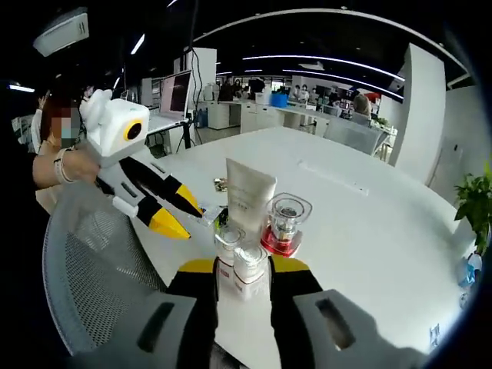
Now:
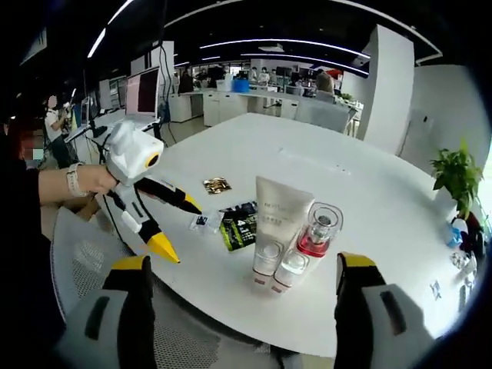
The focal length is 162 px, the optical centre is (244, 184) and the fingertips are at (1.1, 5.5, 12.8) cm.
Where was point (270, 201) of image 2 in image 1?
[237, 185]
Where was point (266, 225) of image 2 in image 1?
[234, 211]
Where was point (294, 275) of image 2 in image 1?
[248, 268]
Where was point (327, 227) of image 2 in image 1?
[292, 219]
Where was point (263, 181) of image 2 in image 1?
[233, 164]
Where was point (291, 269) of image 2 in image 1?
[246, 259]
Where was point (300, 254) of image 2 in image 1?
[261, 248]
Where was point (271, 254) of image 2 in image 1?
[231, 239]
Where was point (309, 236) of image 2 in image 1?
[272, 230]
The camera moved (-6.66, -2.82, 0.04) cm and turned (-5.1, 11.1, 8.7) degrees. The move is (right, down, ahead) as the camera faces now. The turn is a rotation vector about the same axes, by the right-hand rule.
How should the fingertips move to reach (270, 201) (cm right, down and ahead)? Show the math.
Same point in image 1: (237, 185)
Lens distortion: small
Corrected for the turn = (237, 185) rotated by (5.1, -11.1, -8.7) degrees = (204, 174)
Shift in x = 204 - 270 = -66 px
Pixels from centre = 204 - 244 = -40 px
Depth = (focal length * move right - pixels from centre * move ahead) / shift = (162 * (-6.66) - (-40) * 0.04) / (-66) = (-1078.92 - (-1.6)) / (-66) = -1077.32 / (-66) = 16.3 cm
Right of the camera ≈ 2.8 cm
Down from the camera ≈ 1.8 cm
Offset = (right, down, depth) - fingertips = (2.8, 1.8, 16.3) - (1.1, 5.5, 12.8) = (1.7, -3.7, 3.5) cm
If I closed now, would that point be between the fingertips? no
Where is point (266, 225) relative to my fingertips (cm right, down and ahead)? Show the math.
Same point in image 1: (234, 211)
Lens distortion: small
Corrected for the turn = (234, 211) rotated by (5.1, -11.1, -8.7) degrees = (205, 201)
Shift in x = 205 - 266 = -61 px
Pixels from centre = 205 - 244 = -39 px
Depth = (focal length * move right - pixels from centre * move ahead) / shift = (162 * (-6.66) - (-39) * 0.04) / (-61) = (-1078.92 - (-1.56)) / (-61) = -1077.36 / (-61) = 17.7 cm
Right of the camera ≈ 2.5 cm
Down from the camera ≈ 4.7 cm
Offset = (right, down, depth) - fingertips = (2.5, 4.7, 17.7) - (1.1, 5.5, 12.8) = (1.4, -0.8, 4.9) cm
If I closed now, would that point be between the fingertips? no
